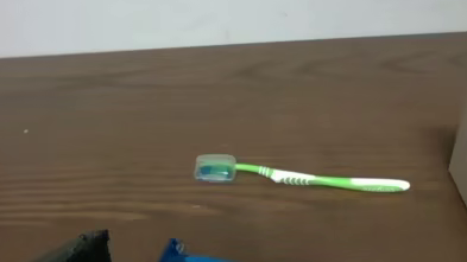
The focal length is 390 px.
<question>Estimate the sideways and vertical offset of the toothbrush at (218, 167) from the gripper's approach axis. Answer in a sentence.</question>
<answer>To center the toothbrush at (218, 167) on the tool axis, the gripper moves 6 cm left and 12 cm down.</answer>
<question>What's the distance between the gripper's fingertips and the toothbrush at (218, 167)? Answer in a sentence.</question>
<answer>The toothbrush at (218, 167) is located 26 cm from the end effector's fingertips.</answer>
